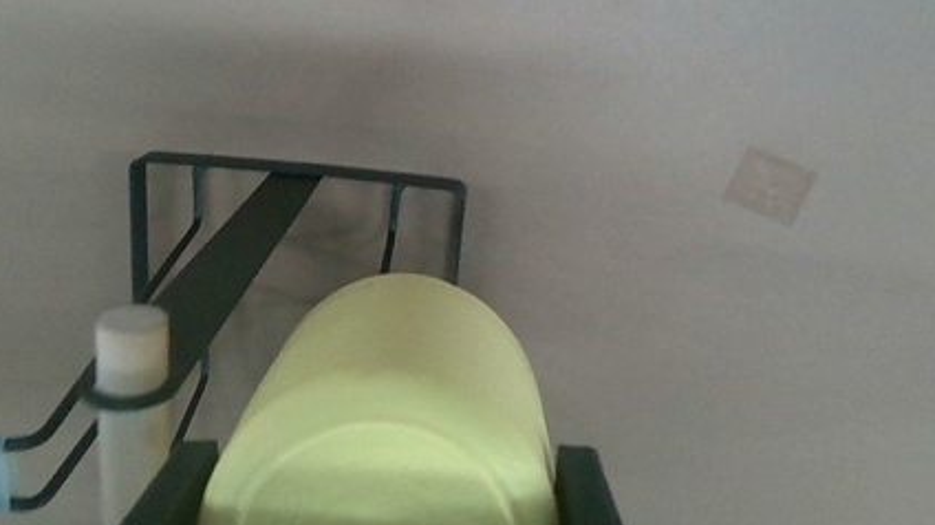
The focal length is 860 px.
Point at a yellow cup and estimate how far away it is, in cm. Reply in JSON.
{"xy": [378, 523], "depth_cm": 13.0}
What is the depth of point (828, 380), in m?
0.346
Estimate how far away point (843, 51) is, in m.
0.313
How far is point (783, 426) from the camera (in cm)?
35.2
